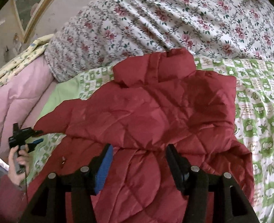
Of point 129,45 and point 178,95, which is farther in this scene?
point 129,45

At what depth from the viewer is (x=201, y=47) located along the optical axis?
0.315 metres

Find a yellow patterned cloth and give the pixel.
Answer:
(17, 60)

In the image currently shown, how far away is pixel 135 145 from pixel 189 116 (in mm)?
117

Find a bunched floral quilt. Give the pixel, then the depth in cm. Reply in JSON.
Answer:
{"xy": [174, 22], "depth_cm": 28.8}

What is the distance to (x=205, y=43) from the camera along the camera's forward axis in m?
0.302

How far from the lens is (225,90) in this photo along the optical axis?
0.177 meters

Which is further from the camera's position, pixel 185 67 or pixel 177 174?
pixel 185 67

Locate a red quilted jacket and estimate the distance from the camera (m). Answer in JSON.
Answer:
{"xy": [155, 122], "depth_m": 0.225}

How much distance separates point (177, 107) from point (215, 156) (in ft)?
0.409

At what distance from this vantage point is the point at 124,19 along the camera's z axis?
31.3 cm

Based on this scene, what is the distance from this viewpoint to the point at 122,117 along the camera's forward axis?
24.5 cm

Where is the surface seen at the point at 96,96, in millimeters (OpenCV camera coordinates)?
(-142, -53, 399)

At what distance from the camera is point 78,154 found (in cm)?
24.6

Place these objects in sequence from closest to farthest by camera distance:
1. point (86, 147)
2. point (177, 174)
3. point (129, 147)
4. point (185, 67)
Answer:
point (177, 174) < point (129, 147) < point (86, 147) < point (185, 67)

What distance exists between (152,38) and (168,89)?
0.751ft

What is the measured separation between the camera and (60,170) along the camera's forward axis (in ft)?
0.748

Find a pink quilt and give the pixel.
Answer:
[11,98]

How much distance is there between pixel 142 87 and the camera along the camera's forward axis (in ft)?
0.986

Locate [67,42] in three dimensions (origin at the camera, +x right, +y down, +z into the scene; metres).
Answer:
(-0.342, -0.341, 0.434)

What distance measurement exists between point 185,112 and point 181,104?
20 mm
